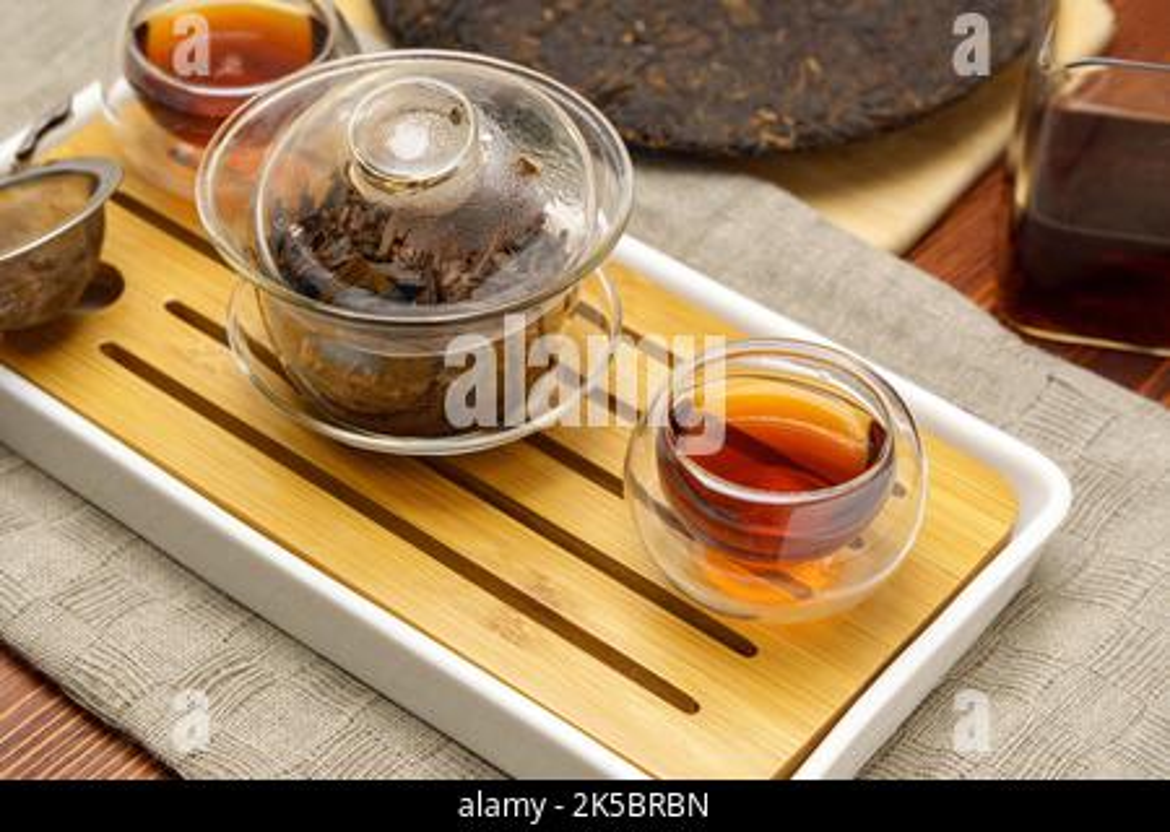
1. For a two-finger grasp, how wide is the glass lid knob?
3.0cm
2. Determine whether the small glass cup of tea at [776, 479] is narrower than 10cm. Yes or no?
yes
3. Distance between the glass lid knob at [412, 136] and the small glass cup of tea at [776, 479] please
11.5cm
